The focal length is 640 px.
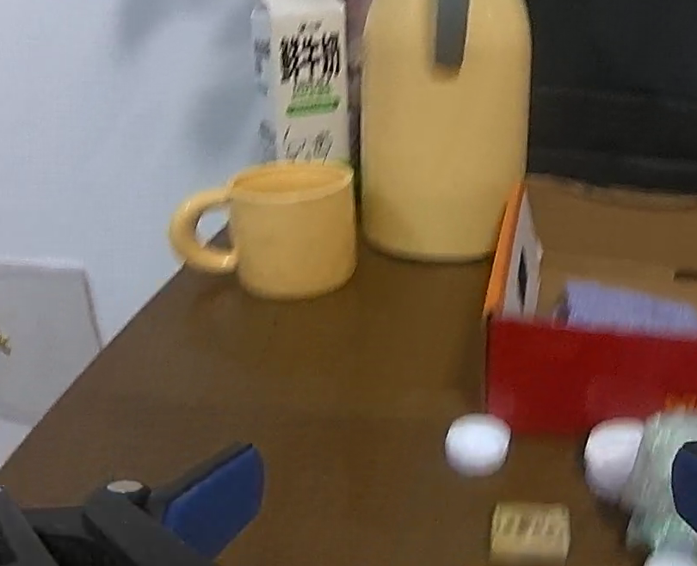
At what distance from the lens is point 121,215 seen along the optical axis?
88.2 centimetres

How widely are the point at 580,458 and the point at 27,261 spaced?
935mm

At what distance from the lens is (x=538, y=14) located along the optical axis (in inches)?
21.89

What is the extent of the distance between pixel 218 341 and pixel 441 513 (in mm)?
205

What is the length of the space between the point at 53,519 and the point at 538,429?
261 mm

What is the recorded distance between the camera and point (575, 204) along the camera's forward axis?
0.470 metres

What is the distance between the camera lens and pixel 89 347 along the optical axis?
987 millimetres

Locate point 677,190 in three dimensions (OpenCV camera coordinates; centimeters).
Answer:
(32.4, -9.4, 57.4)

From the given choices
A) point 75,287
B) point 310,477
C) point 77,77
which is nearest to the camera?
point 310,477

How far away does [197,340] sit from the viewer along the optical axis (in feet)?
1.379

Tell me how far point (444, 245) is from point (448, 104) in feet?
0.368

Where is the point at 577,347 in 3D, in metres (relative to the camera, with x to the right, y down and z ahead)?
(0.103, 0.029, 0.276)

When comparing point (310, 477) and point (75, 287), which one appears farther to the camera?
point (75, 287)

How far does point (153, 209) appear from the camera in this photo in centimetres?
86.5

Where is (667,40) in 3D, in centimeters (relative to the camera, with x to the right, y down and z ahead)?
(29.2, -23.4, 52.2)

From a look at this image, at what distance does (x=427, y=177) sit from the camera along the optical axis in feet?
1.596

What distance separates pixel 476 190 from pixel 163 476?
31.4 cm

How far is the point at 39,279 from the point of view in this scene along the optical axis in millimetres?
958

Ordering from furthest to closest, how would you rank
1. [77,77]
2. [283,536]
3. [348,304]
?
[77,77], [348,304], [283,536]

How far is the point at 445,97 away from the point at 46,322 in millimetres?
810

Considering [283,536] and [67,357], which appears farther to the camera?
[67,357]

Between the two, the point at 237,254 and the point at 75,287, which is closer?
the point at 237,254

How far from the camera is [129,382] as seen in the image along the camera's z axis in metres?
0.378
